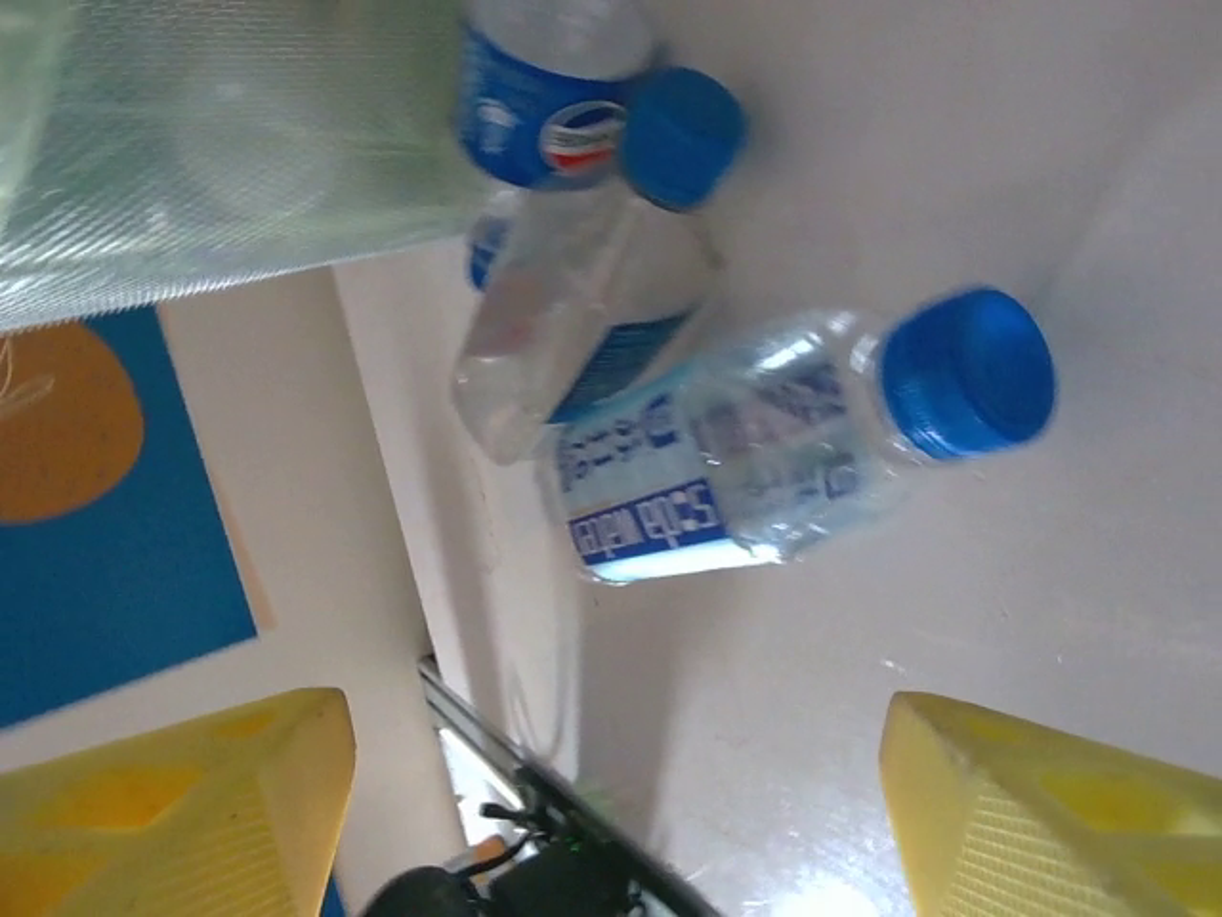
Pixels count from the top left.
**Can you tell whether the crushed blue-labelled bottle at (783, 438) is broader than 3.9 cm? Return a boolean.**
True

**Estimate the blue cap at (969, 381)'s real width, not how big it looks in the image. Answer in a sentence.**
The width across the blue cap at (969, 381) works out to 3.2 cm.

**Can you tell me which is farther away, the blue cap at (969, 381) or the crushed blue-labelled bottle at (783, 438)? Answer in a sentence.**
Ranking the blue cap at (969, 381) and the crushed blue-labelled bottle at (783, 438) by depth, the farther comes out as the crushed blue-labelled bottle.

